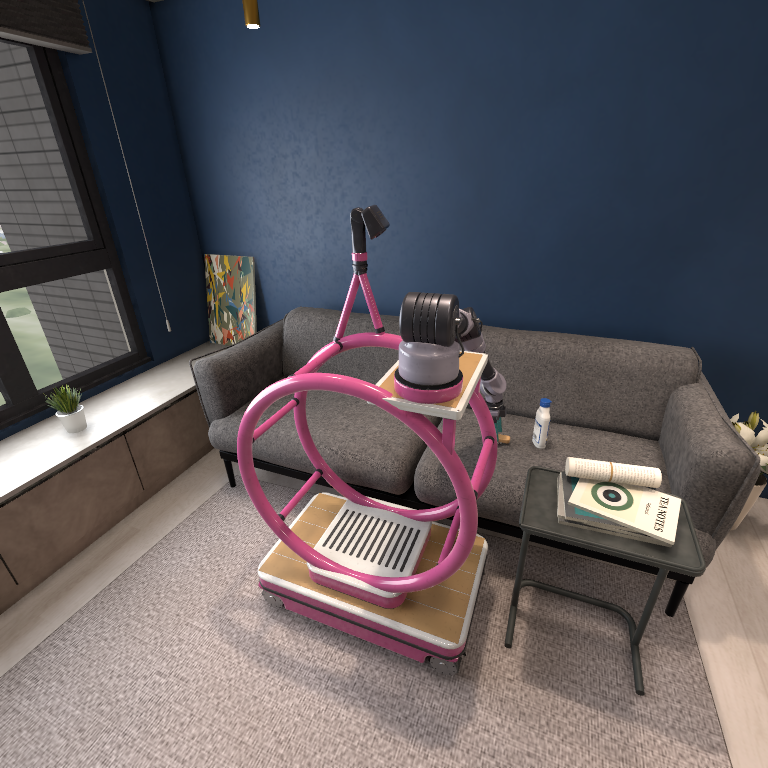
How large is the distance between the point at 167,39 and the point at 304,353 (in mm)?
1842

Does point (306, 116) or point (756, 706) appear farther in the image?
point (306, 116)

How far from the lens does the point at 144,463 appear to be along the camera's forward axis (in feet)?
7.128

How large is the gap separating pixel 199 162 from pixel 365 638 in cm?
267.0

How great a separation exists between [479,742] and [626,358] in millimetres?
1506

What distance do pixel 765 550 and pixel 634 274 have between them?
133.8 centimetres

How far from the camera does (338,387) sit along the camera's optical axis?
3.675 feet

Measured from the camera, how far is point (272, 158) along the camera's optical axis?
2.366 meters

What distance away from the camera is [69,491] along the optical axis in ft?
6.028

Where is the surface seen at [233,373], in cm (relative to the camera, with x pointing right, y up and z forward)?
(-74.8, 5.2, 211.4)

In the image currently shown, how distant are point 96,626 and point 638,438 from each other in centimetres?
232.2

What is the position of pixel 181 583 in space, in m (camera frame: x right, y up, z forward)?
(-0.843, -0.831, 1.773)

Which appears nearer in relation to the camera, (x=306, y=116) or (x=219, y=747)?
(x=219, y=747)

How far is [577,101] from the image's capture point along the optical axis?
175.9 cm

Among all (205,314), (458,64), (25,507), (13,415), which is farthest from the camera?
(205,314)

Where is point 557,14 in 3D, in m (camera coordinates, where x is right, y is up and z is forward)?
(0.680, 1.448, 1.668)

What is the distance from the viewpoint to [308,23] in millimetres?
2012

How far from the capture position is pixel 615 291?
6.574 feet

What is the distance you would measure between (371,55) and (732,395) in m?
2.316

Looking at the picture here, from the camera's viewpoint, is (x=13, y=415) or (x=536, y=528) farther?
(x=13, y=415)

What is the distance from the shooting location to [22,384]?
202.0 centimetres

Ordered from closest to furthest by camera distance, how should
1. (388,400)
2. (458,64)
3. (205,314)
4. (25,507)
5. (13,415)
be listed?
(388,400) < (25,507) < (458,64) < (13,415) < (205,314)

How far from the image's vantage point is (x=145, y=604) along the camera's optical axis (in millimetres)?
1690
